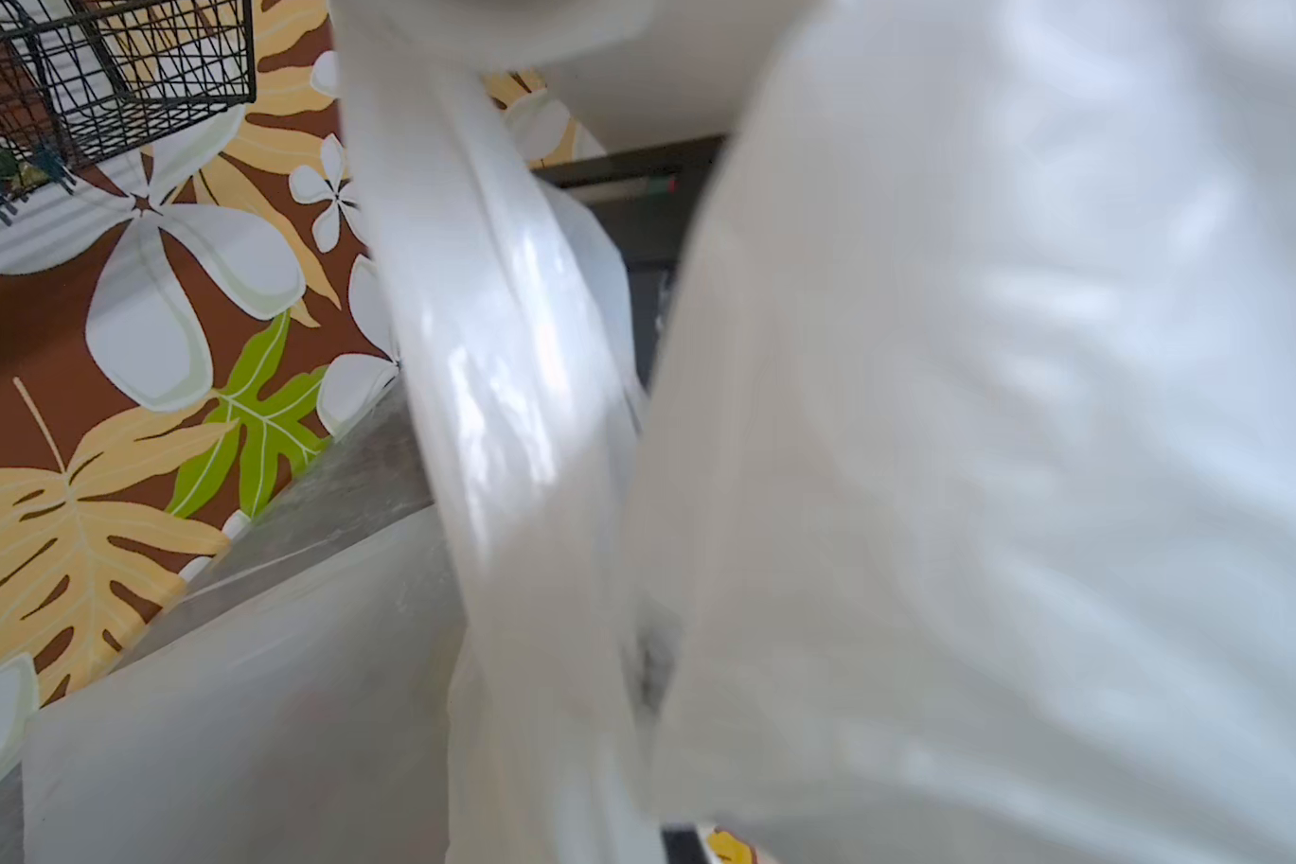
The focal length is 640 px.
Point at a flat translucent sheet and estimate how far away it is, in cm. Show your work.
Pixel: (235, 765)
Edge pixels: (23, 788), (446, 788)
Apparent size = 446 − 23 = 423 px
True size ≈ 24.1 cm
Distance from the camera = focal length × true size ÷ apparent size = 640 × 24.1 ÷ 423 = 36.5 cm
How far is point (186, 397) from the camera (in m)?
0.502
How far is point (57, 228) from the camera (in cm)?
41.2
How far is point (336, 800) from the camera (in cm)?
34.4
